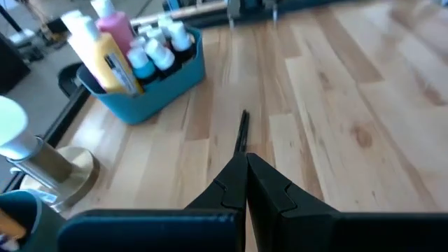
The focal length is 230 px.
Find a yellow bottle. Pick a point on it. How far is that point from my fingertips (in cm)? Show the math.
Where the fingertips would meet: pixel (246, 167), depth ≈ 11.0 cm
Yellow bottle: pixel (117, 80), depth ≈ 32.5 cm
Forward = object depth - fingertip depth = 32.5 - 11.0 = 21.5 cm
Right of the fingertips ≈ -16.6 cm
Down from the fingertips ≈ -8.8 cm
Straight-line distance = √(forward² + right² + down²) = √(21.5² + (-16.6)² + (-8.8)²) = 28.6 cm
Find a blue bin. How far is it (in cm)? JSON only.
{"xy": [133, 108], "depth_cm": 35.0}
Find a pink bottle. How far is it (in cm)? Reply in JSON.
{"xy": [113, 23], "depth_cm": 34.0}
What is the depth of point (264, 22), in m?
0.548
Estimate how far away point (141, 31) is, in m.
0.388
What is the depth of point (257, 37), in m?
0.506
